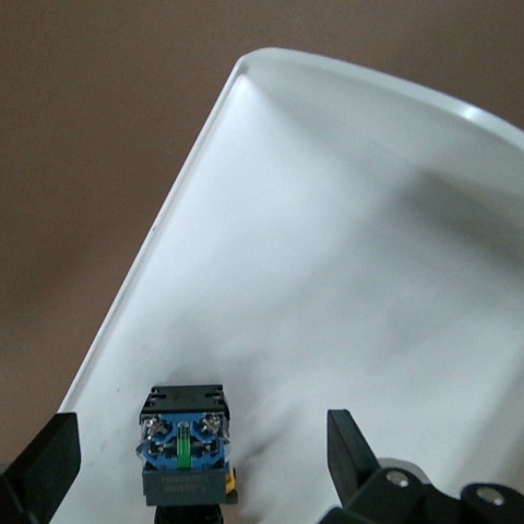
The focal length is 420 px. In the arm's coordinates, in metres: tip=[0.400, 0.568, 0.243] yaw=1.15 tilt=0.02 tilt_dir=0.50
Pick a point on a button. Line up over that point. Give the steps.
Button: at (186, 442)
Spot straight below the gripper: (204, 397)
Gap right in the image ≈ -0.008 m
Gap up in the image ≈ -0.016 m
Image right, in the arm's axes = (cos(yaw), sin(yaw)) = (cos(1.15), sin(1.15)) = (0.408, 0.913)
Image up, in the arm's axes = (-sin(yaw), cos(yaw)) = (-0.913, 0.408)
Move = gap right × image right + gap up × image up = -0.008 × (0.408, 0.913) + (-0.016) × (-0.913, 0.408) = (0.011, -0.014) m
Target = tip + move = (0.400, 0.568) + (0.011, -0.014) = (0.411, 0.554) m
Length of the move = √(0.011² + (-0.014)²) = 0.018 m
Lined up already (within 0.02 m)? 0.018 < 0.02, so yes
